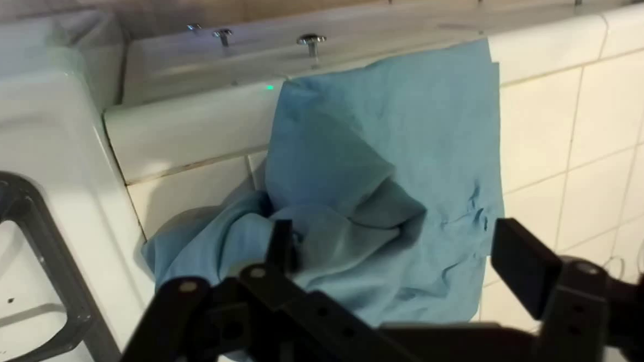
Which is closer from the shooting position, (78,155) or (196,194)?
(78,155)

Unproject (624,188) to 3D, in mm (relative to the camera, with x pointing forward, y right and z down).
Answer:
(501, 375, 10)

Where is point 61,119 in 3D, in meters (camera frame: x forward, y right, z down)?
(0.240, -0.155, -0.037)

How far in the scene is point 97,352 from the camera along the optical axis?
1.001 ft

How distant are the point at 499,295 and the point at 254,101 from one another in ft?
1.24

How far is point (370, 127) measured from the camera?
11.28 inches

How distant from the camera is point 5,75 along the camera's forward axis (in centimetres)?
23.0

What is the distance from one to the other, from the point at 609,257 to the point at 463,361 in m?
0.59

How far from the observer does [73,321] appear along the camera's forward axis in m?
0.28

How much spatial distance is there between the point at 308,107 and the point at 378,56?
8.5cm

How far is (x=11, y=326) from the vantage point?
0.30 metres

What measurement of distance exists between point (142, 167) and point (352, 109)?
14.7 centimetres

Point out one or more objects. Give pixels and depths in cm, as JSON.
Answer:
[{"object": "tabletop", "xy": [603, 167], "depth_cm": 46.7}]

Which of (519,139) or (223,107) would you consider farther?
(519,139)

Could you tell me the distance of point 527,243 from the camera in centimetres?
13.5

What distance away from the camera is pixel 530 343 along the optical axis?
0.295ft

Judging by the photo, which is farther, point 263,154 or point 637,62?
point 637,62

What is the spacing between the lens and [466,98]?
0.32 metres
